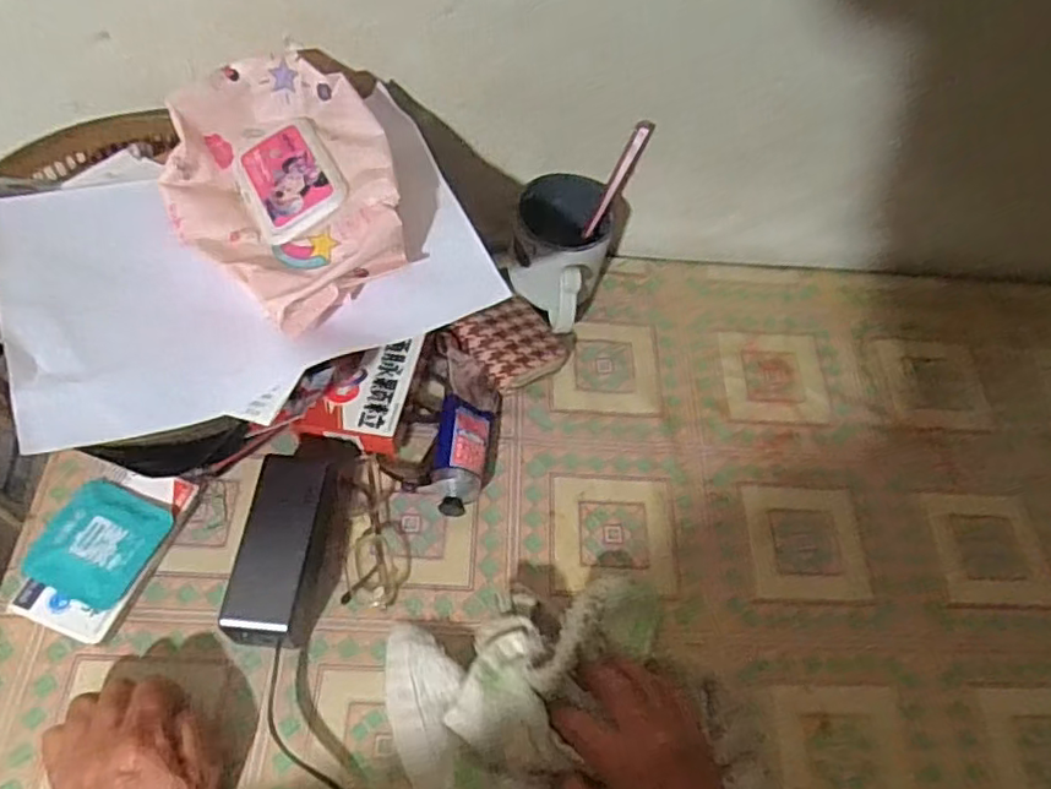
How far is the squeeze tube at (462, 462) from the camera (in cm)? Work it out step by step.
Edges: (470, 404), (447, 516)
Real size ≈ 9.1 cm
Apparent size = √((470 − 447)² + (516 − 404)²) = 114 px
Focal length ≈ 740 px
Distance = focal length × real size ÷ apparent size = 740 × 9.1 ÷ 114 = 59.1 cm
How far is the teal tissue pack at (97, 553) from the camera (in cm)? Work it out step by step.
Edges: (134, 491), (60, 596)
Real size ≈ 9.3 cm
Apparent size = √((134 − 60)² + (596 − 491)²) = 128 px
Distance = focal length × real size ÷ apparent size = 740 × 9.3 ÷ 128 = 53.8 cm
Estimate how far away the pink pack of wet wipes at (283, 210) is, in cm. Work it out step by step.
Edges: (291, 49), (291, 335)
Real size ≈ 19.0 cm
Apparent size = 335 − 49 = 286 px
Distance = focal length × real size ÷ apparent size = 740 × 19.0 ÷ 286 = 49.2 cm
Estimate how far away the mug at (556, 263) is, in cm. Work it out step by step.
Edges: (596, 179), (554, 331)
Real size ≈ 14.0 cm
Apparent size = √((596 − 554)² + (331 − 179)²) = 158 px
Distance = focal length × real size ÷ apparent size = 740 × 14.0 ÷ 158 = 65.6 cm
